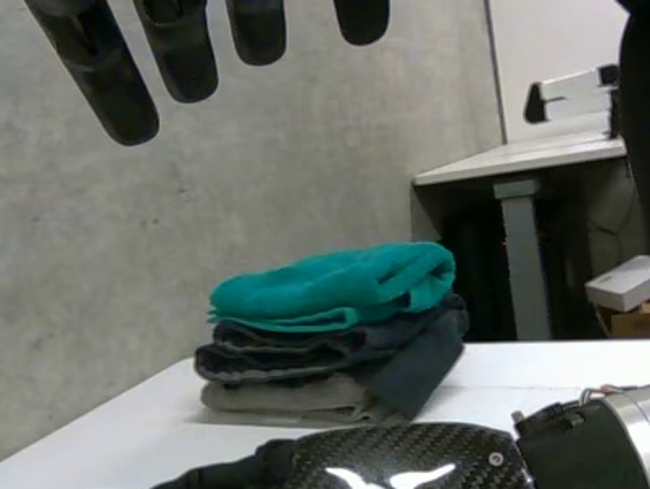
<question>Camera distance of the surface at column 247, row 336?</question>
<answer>62 cm</answer>
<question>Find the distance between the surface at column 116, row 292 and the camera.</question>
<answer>88 cm</answer>
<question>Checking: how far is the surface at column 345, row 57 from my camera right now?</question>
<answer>151 cm</answer>
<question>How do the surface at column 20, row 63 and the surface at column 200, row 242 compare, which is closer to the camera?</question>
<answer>the surface at column 20, row 63</answer>
